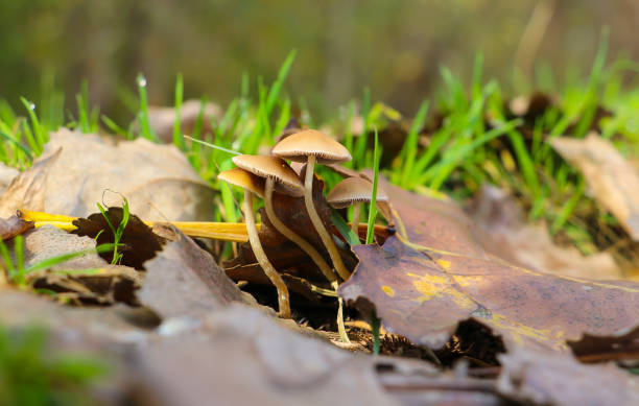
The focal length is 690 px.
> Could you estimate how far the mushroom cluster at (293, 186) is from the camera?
17 centimeters
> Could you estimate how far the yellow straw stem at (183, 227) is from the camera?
18 centimeters
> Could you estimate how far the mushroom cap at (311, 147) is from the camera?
15 centimeters
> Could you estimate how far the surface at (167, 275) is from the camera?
13 centimeters
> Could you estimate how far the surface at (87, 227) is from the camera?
16 centimeters
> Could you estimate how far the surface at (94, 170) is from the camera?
19 centimeters
